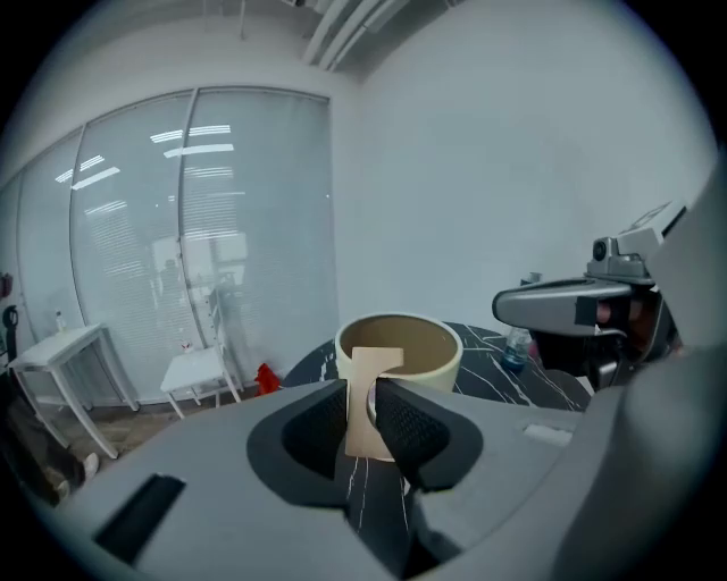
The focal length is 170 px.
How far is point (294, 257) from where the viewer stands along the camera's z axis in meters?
1.207

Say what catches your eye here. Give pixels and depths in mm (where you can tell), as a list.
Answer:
- container (401, 345)
- block (361, 397): 98 mm

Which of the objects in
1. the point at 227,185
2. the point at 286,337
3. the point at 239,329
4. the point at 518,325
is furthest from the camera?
the point at 286,337

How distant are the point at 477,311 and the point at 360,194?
1043 millimetres

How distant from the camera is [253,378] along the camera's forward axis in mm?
1204

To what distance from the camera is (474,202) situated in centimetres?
62.2

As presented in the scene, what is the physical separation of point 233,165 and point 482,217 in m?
1.493

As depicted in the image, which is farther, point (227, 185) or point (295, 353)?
point (295, 353)

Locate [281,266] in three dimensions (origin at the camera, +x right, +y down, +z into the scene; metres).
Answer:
(-0.595, -0.185, 1.170)

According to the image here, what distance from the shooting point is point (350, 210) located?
1227mm

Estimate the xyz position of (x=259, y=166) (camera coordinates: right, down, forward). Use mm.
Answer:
(-716, -870, 924)

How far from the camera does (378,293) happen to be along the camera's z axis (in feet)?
3.729

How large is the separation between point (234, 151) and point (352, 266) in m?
1.207

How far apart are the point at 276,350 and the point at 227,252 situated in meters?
0.827

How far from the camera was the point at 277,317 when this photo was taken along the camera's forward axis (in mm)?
1228

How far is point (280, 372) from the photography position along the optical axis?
131.9 centimetres

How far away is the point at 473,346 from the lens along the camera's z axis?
19.42 inches

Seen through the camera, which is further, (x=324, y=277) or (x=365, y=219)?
(x=324, y=277)
